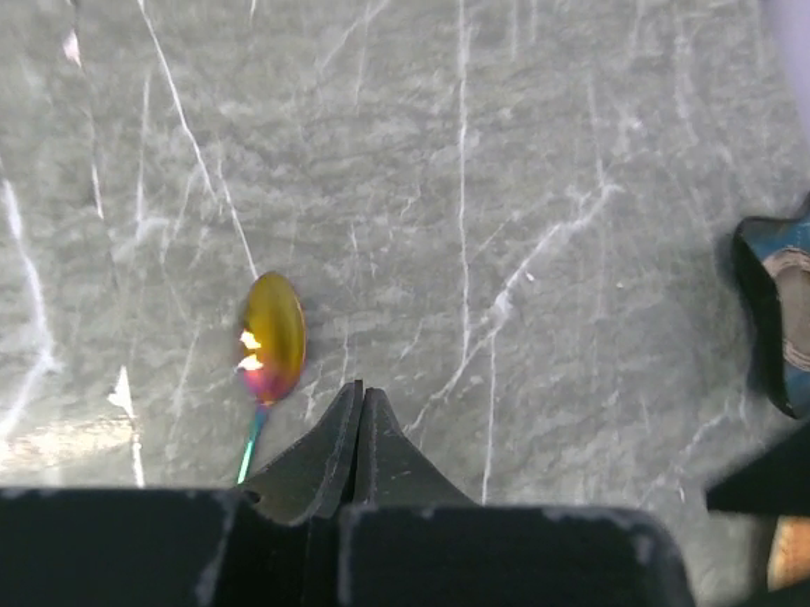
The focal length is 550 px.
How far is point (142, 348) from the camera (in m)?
0.288
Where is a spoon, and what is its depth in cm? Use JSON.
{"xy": [273, 335], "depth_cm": 29.4}
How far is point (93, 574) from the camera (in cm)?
3.1
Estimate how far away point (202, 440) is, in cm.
28.8
